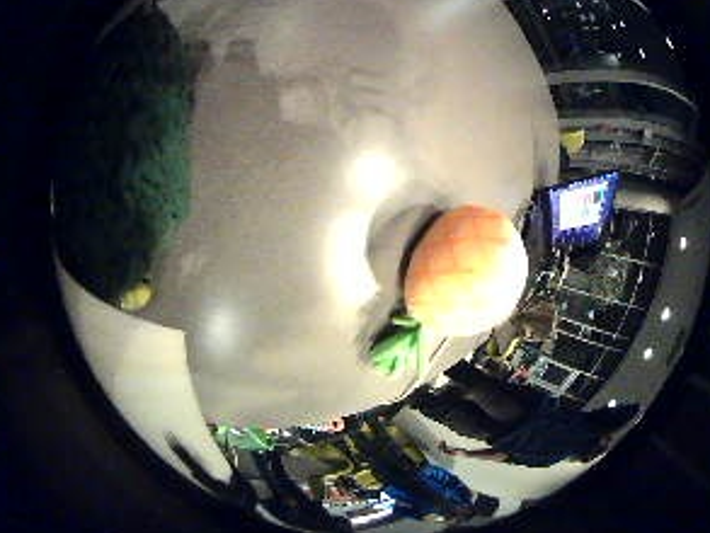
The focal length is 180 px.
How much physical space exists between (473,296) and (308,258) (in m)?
0.103

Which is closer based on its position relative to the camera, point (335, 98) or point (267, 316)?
point (335, 98)

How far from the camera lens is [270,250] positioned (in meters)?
0.105

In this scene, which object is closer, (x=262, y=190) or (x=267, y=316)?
(x=262, y=190)

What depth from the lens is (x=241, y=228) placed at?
93 millimetres

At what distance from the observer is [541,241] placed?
37.7 centimetres

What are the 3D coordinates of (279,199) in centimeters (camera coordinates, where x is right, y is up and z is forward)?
(-4.4, 3.5, 9.5)

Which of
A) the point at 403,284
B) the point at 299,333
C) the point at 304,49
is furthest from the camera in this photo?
the point at 403,284

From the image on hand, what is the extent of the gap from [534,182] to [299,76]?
50.2cm

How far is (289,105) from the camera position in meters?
0.073

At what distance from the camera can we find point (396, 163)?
4.48 inches

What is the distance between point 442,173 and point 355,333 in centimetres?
16.1

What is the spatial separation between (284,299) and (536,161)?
555 mm

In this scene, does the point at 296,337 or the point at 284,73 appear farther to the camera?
the point at 296,337

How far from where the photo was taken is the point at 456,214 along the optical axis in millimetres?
113

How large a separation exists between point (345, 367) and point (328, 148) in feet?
0.610

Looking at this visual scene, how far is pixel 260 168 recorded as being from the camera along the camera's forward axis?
0.084 metres

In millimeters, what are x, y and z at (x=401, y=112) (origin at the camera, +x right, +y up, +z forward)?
(32, 110, 98)

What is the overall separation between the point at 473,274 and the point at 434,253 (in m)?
0.029

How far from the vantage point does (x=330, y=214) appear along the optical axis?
0.111 meters

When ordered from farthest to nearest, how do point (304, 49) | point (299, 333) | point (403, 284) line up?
point (403, 284)
point (299, 333)
point (304, 49)

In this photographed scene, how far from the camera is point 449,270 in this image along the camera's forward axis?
0.335ft

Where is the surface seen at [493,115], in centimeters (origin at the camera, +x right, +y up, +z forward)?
(18.1, 18.6, 13.7)
